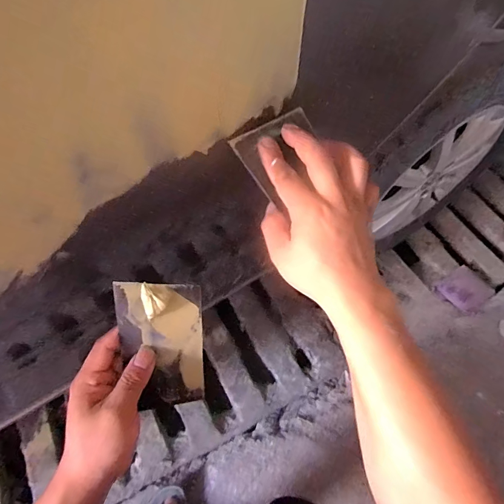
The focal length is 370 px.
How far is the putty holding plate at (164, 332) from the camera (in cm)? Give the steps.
Edge pixels: (168, 284), (169, 403)
Physical span ≈ 11.0 cm
Span in pixels = √((169 − 168)² + (403 − 284)²) = 119 px
Distance = focal length × physical span / span in pixels = 370 × 11.0 / 119 = 34.2 cm
